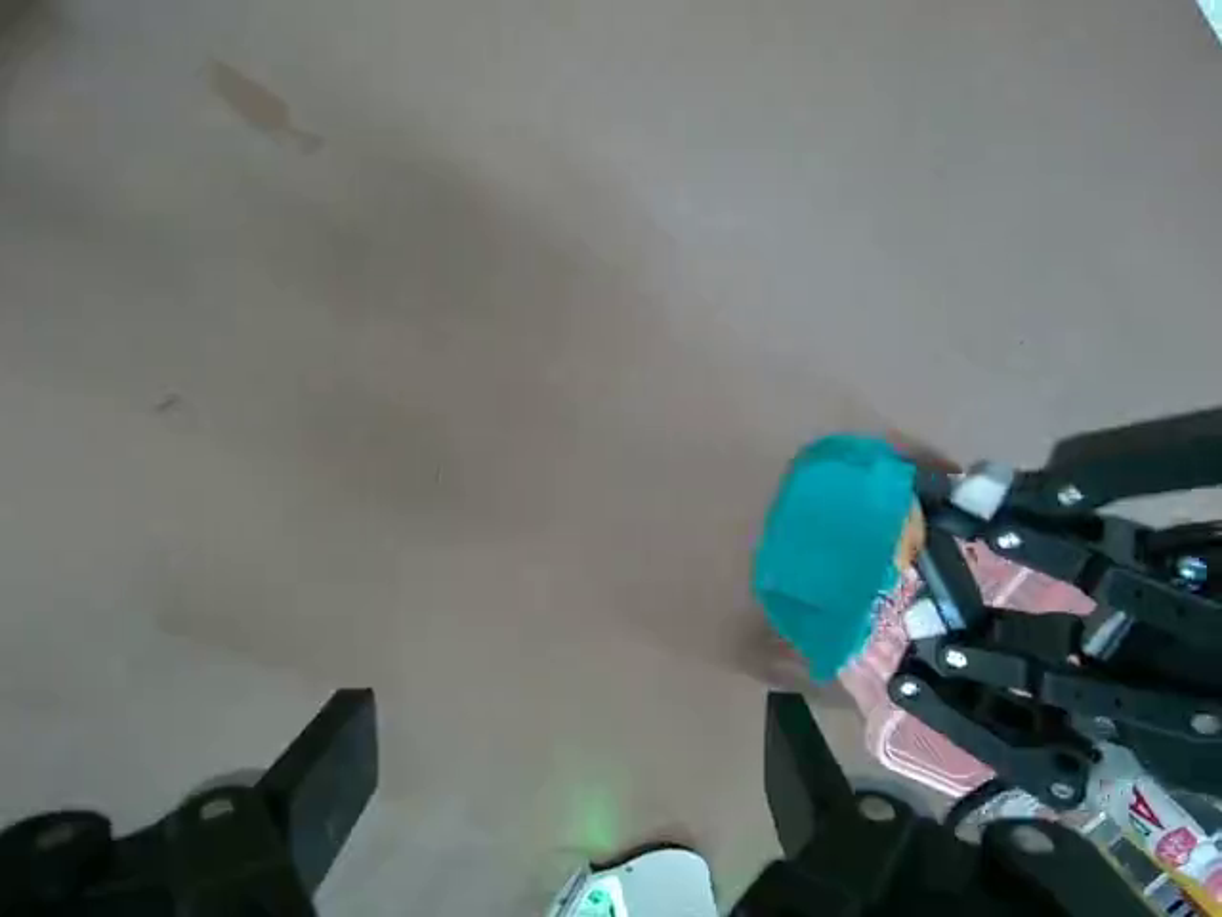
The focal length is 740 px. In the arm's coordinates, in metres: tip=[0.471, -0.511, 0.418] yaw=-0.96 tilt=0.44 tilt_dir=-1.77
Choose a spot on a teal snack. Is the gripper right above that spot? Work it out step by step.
Teal snack: at (835, 553)
Going straight down, the gripper lands at: (426, 299)
Gap right in the image ≈ 0.097 m
Gap up in the image ≈ -0.011 m
Image right, in the arm's axes = (cos(yaw), sin(yaw)) = (cos(-0.96), sin(-0.96)) = (0.574, -0.819)
Image up, in the arm's axes = (-sin(yaw), cos(yaw)) = (0.819, 0.574)
Move = gap right · image right + gap up · image up = 0.097 · (0.574, -0.819) + (-0.011) · (0.819, 0.574) = (0.047, -0.086) m
Target = tip + move = (0.471, -0.511) + (0.047, -0.086) = (0.518, -0.597) m
Distance to move = √(0.047² + (-0.086)²) = 0.098 m
Lined up (within 0.02 m)? 0.098 ≥ 0.02, so no
